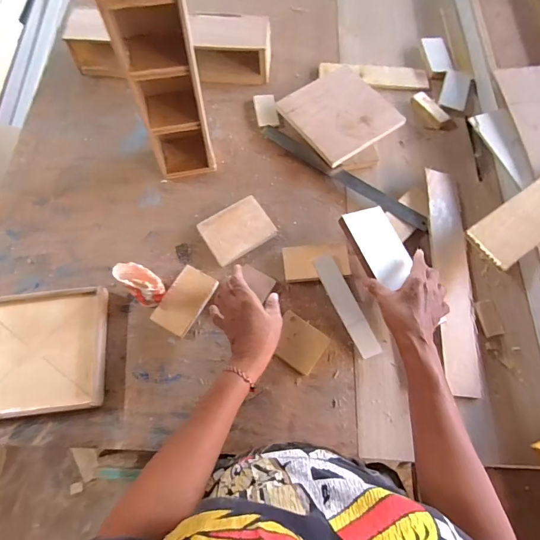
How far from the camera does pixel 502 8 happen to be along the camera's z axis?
78.6 cm

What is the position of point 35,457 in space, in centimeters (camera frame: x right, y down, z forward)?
(-73.6, 58.7, 116.8)

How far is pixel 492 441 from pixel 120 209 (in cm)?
63.1

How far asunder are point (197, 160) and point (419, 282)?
1.330 ft

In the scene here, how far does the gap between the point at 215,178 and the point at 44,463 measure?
111.9 centimetres

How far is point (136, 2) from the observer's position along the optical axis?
0.370 metres

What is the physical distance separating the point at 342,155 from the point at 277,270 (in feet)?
0.755

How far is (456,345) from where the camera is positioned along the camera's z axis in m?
0.517

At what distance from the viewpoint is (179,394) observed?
500 mm

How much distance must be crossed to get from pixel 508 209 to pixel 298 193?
0.318 meters

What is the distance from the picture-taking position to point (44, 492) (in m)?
1.157

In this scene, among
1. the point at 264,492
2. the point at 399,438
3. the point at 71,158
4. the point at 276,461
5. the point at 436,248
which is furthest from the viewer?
the point at 71,158

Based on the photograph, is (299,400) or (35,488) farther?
(35,488)

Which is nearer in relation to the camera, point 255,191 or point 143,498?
point 143,498

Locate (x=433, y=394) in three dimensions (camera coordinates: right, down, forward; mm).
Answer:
(171, 130, 389)

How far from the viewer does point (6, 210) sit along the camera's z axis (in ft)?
1.949

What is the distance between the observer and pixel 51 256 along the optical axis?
1.888 ft

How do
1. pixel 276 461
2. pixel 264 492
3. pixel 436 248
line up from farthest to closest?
pixel 436 248
pixel 276 461
pixel 264 492

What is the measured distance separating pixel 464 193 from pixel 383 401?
377mm

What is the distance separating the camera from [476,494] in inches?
13.31

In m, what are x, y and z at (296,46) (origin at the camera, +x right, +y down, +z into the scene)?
(0.053, -0.450, 0.750)

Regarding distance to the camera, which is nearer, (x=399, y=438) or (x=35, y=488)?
(x=399, y=438)

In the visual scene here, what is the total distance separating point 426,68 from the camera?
2.426 feet
